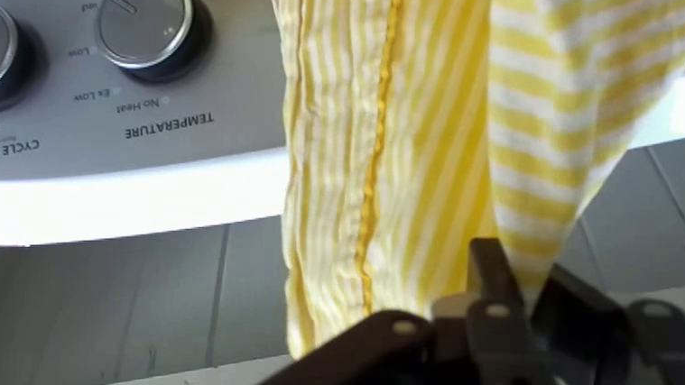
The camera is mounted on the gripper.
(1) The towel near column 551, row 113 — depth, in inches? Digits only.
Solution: 5.9
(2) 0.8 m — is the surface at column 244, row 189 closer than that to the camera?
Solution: yes
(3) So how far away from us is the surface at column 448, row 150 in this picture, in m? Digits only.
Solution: 0.182
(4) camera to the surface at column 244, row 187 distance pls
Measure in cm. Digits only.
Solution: 32.8
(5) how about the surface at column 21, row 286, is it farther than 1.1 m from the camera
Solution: no
